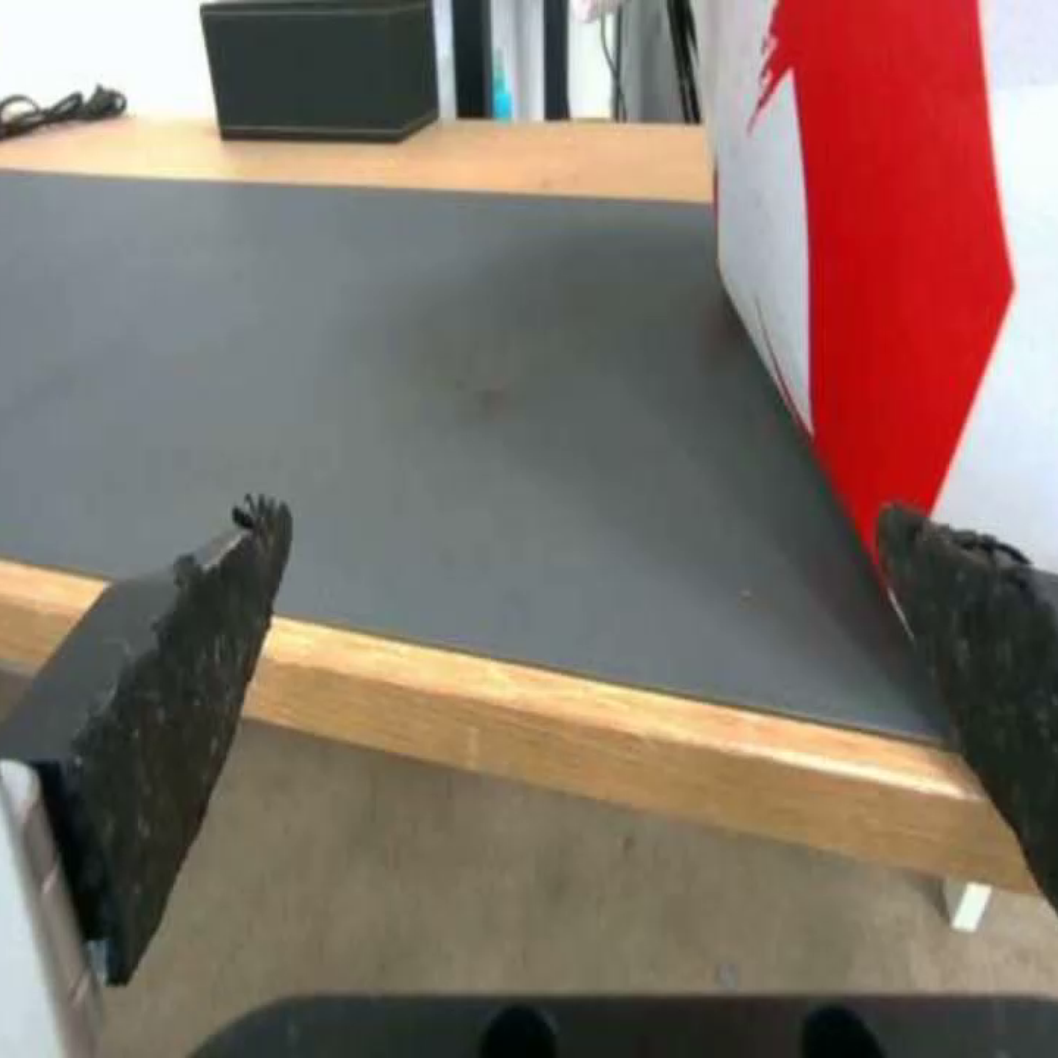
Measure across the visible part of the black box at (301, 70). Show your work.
Physical span: about 22.5 cm
Opposite edges: (210, 70), (435, 70)
Span in the image = 435 - 210 = 225 px
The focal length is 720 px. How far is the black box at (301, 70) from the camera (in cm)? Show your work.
Depth = focal length * physical span / span in the image = 720 * 22.5 / 225 = 72.0 cm
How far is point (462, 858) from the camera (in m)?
1.07
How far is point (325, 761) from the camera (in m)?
1.20
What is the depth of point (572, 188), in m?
0.56
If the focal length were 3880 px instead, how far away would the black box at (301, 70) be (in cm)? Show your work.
Depth = focal length * physical span / span in the image = 3880 * 22.5 / 225 = 388.0 cm
